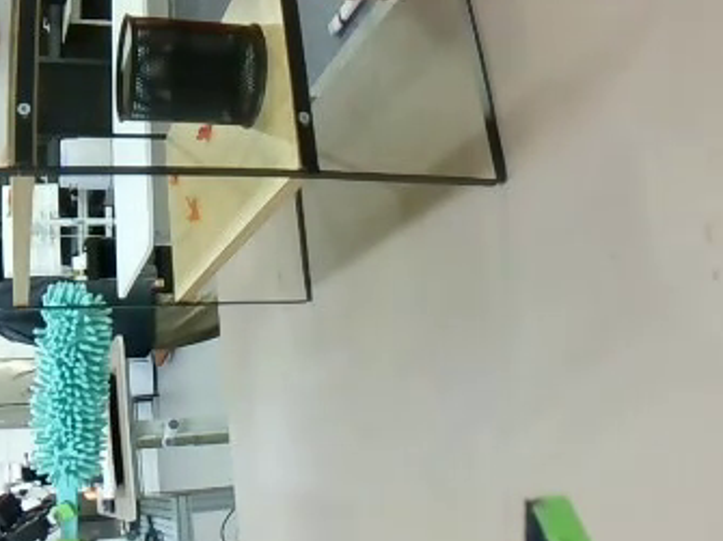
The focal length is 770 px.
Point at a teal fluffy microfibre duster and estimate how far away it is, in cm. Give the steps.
Location: (65, 397)
Endpoints: (34, 389), (109, 394)
Size in pixels = √((109 - 34)² + (394 - 389)²) = 75 px
True size ≈ 10.2 cm
Depth = focal length × true size / size in pixels = 770 × 10.2 / 75 = 104.7 cm
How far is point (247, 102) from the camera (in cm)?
57.1
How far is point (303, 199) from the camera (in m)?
0.919
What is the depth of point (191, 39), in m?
0.544
